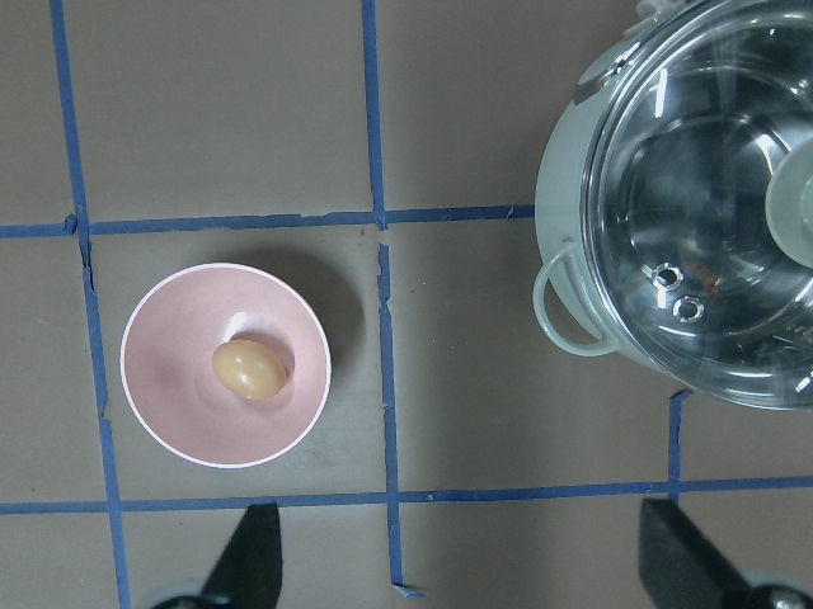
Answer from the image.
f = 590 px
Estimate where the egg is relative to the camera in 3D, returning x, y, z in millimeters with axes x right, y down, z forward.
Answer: (-124, 46, 449)
